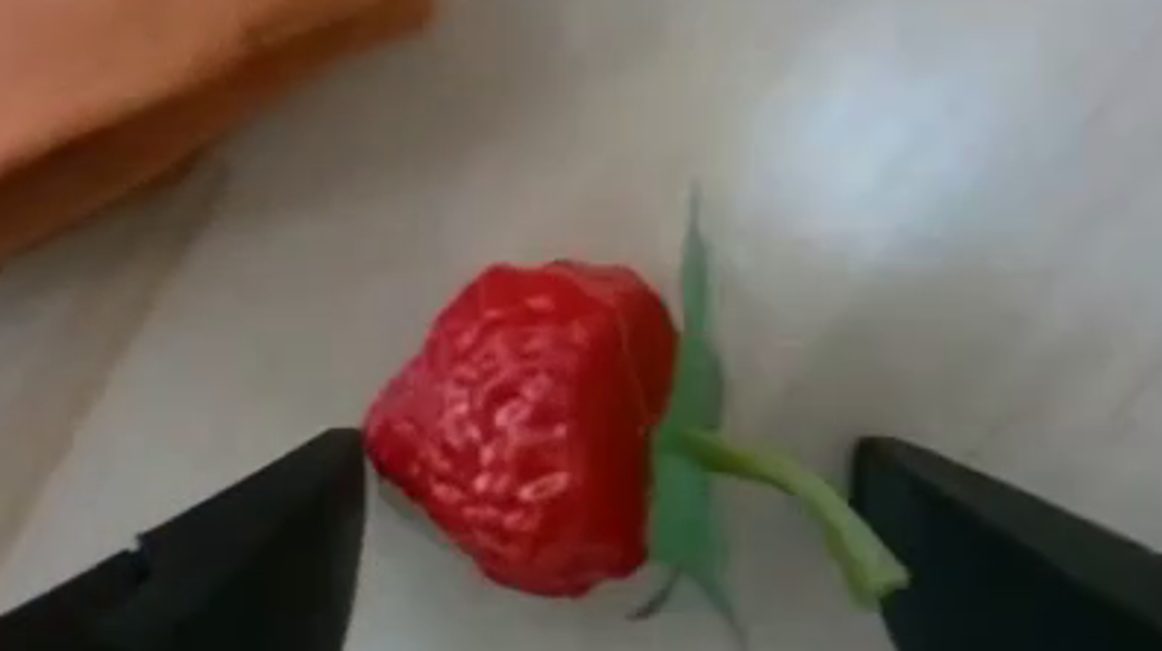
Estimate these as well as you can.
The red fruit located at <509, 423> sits 91 millimeters from the camera.
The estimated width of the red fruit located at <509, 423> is 29 millimeters.
